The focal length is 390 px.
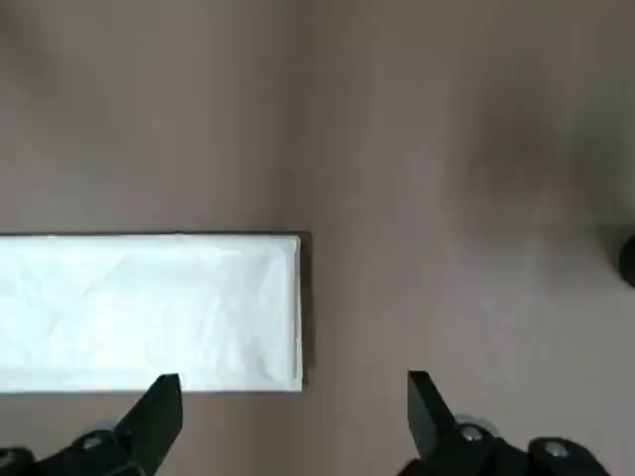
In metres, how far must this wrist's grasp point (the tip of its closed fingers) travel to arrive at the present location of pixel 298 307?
0.405

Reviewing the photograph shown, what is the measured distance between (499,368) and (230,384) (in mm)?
407

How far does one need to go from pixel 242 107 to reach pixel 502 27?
35.8 cm

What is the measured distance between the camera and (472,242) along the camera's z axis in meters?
0.545

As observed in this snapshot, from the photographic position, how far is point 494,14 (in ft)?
1.625

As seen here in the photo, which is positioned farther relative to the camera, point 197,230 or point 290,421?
point 290,421

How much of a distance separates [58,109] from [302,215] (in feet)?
1.204

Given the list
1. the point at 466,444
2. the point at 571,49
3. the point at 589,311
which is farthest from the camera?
the point at 589,311

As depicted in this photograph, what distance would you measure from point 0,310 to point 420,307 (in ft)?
2.045

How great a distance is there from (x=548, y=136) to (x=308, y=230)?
0.353 meters

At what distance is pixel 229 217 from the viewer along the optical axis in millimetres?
549

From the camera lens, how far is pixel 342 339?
0.575 m

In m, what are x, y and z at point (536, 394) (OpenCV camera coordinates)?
(0.331, 0.236, 0.581)

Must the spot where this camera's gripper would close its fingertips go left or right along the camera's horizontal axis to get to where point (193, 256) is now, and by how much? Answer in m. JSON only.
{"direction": "left", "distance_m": 0.171}

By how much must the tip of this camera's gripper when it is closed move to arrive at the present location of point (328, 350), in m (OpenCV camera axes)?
(0.024, 0.113, 0.423)

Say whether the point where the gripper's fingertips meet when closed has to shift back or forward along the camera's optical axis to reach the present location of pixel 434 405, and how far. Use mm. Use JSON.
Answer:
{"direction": "back", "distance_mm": 42}

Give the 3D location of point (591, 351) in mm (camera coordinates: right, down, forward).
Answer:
(407, 167, 568)

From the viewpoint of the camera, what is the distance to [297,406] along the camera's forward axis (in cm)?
59.5

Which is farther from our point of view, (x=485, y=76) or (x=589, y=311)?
(x=589, y=311)

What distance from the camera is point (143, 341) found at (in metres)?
0.575

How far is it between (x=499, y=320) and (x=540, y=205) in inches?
6.90

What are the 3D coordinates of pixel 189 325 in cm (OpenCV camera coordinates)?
(-19.3, 12.8, 57.1)

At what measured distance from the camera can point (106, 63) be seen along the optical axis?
1.688 ft

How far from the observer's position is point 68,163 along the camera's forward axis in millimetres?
538

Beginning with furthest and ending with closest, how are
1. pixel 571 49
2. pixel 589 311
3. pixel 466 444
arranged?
pixel 589 311, pixel 571 49, pixel 466 444

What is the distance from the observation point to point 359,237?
548 millimetres

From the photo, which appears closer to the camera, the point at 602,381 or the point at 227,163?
the point at 227,163
